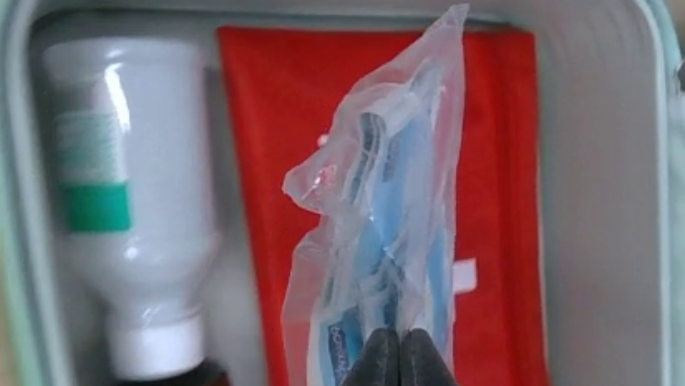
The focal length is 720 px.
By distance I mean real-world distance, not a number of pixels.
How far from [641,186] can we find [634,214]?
0.012 meters

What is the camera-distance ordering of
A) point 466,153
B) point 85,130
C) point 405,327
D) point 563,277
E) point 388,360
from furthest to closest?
point 563,277 → point 466,153 → point 85,130 → point 405,327 → point 388,360

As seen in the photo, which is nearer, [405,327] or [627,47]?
[405,327]

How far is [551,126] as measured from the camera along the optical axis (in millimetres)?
318

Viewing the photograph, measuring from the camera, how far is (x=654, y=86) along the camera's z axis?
0.263 m

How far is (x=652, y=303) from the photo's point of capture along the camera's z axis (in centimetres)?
27.1

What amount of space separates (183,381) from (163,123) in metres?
0.079

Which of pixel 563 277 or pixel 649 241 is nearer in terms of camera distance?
pixel 649 241

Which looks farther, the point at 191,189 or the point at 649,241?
the point at 649,241

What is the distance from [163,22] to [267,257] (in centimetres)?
8.7

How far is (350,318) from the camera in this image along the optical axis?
15.1cm

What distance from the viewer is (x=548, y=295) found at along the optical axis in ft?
1.079

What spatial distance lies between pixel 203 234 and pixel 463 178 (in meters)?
0.109

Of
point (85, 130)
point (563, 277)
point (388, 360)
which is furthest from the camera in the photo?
point (563, 277)

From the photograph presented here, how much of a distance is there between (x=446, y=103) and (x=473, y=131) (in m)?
0.134

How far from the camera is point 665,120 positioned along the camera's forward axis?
26.3cm

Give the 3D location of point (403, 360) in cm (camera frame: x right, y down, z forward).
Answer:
(1.1, 2.9, 12.0)

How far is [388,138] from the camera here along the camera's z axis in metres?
0.150

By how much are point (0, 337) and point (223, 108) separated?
0.106 meters

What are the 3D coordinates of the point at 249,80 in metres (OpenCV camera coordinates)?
(-0.031, -0.038, 0.257)

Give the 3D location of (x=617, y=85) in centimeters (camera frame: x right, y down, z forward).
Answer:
(10.8, -4.2, 27.9)

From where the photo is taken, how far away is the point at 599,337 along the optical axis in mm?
301

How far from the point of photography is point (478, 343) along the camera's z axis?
284 millimetres
